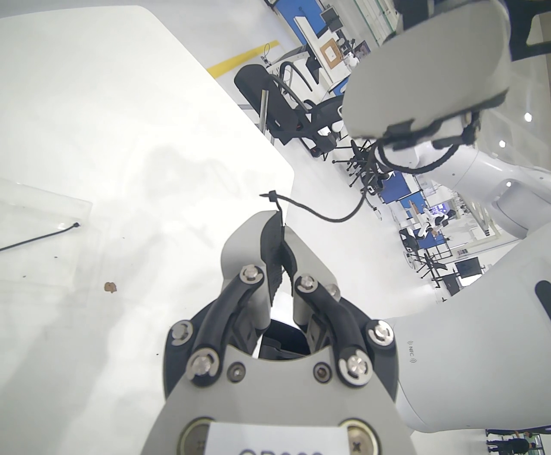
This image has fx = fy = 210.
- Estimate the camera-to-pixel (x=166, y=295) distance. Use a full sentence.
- Pixel (x=166, y=295) has a depth from the camera of 0.270 m.
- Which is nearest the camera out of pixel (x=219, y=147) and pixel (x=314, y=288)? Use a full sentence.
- The nearer to the camera, of pixel (x=219, y=147) and pixel (x=314, y=288), is pixel (x=314, y=288).
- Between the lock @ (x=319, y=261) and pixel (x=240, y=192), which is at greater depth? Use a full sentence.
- I don't see any lock in this image.
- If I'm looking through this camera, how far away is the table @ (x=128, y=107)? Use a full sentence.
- In this image, the depth of the table @ (x=128, y=107) is roughly 0.327 m.
